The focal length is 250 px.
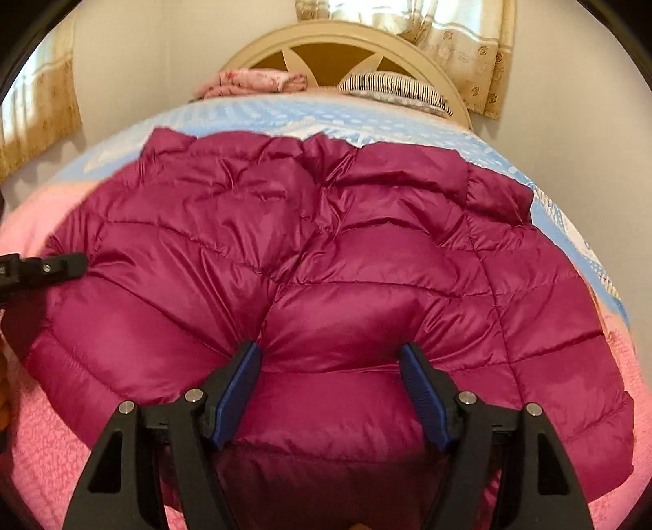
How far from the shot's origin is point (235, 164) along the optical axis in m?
0.166

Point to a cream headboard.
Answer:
(346, 45)

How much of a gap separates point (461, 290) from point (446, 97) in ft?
5.351

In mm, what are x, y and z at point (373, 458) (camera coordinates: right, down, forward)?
(15, 62, 71)

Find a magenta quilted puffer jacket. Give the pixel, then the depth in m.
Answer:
(326, 261), 0.129 m

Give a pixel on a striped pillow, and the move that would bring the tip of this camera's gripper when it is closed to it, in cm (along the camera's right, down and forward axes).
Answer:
[395, 88], offset (34.8, -104.3, 86.3)

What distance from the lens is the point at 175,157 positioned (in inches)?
7.16

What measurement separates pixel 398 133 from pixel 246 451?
62.5cm

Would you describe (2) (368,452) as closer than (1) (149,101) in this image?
Yes

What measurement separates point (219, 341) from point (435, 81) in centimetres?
171.0

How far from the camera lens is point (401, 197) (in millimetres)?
155

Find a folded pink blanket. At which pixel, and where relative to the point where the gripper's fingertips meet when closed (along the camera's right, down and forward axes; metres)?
(253, 80), offset (-0.371, -1.015, 0.760)

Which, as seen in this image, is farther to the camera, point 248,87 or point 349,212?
point 248,87

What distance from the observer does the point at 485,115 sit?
3.762ft

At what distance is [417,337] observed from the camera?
0.364ft

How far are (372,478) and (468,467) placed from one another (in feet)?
0.123

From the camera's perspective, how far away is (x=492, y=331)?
10.9 cm

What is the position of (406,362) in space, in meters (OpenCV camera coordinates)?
(0.032, 0.034, 0.096)

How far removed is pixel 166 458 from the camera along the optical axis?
0.053 m

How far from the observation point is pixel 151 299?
103 millimetres

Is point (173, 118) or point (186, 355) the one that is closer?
point (186, 355)
